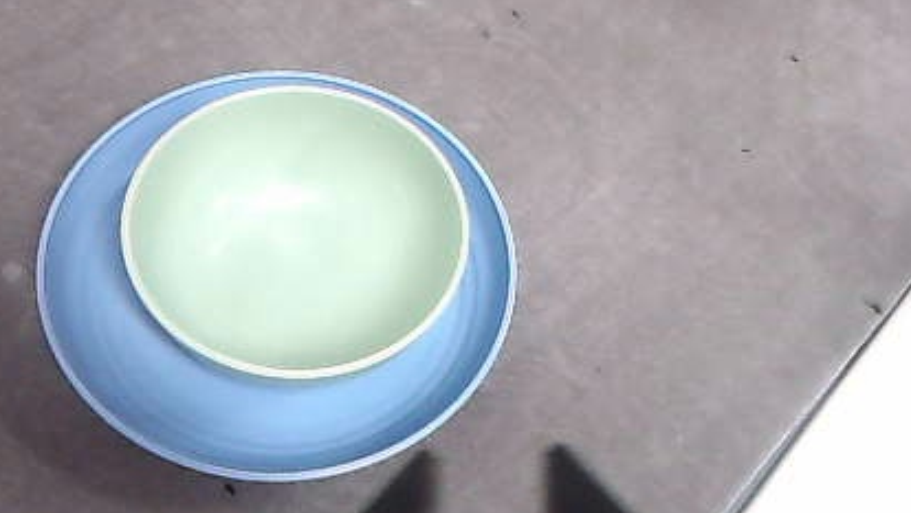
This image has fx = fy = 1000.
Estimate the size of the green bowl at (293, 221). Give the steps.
Real size ≈ 13.6 cm
Edge pixels: (122, 232), (467, 232)
Apparent size = 467 - 122 = 345 px
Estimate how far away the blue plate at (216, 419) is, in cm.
40.6
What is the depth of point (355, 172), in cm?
45.3
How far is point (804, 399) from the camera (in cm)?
46.8
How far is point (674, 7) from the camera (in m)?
0.58
